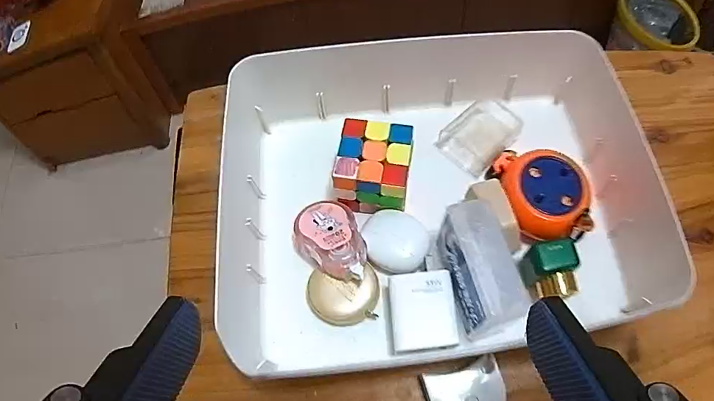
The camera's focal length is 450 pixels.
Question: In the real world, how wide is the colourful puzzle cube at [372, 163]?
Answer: 0.054 m.

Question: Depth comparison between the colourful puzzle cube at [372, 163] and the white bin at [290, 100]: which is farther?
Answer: The white bin.

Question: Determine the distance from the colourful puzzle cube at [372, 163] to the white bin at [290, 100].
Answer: 0.110 m.

